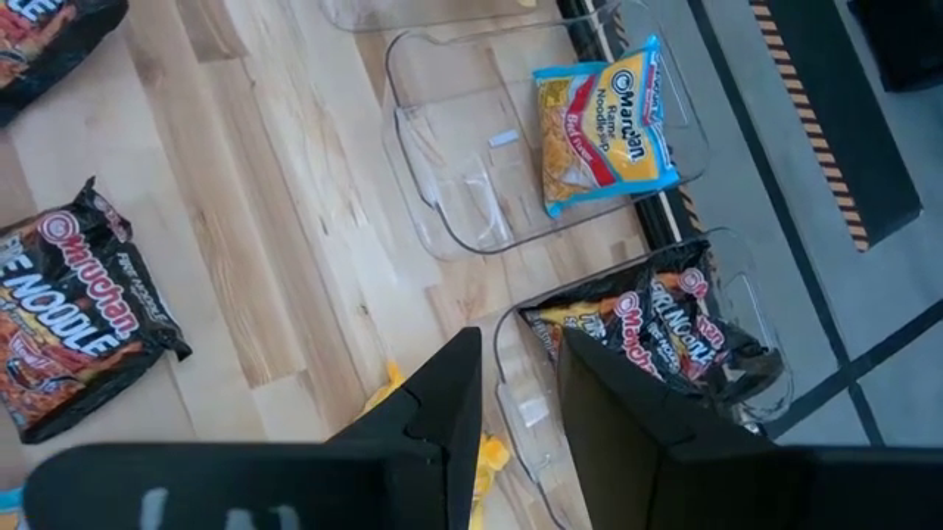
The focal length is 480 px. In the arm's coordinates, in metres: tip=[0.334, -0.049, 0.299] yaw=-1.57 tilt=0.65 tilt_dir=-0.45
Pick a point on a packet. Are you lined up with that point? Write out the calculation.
Packet: at (607, 159)
Where the gripper would land, going straight down: (381, 362)
Gap right in the picture ~ 0.181 m
Gap up in the picture ~ 0.177 m
Picture right, in the arm's axes = (cos(yaw), sin(yaw)) = (cos(-1.57), sin(-1.57)) = (0.001, -1.000)
Picture up, in the arm's axes = (-sin(yaw), cos(yaw)) = (1.000, 0.001)
Move = gap right * picture right + gap up * picture up = 0.181 * (0.001, -1.000) + 0.177 * (1.000, 0.001) = (0.177, -0.181) m
New position = tip + move = (0.334, -0.049) + (0.177, -0.181) = (0.511, -0.230) m
Length of the move = sqrt(0.177**2 + (-0.181)**2) = 0.253 m
Lined up (within 0.02 m)? 0.253 >= 0.02, so no
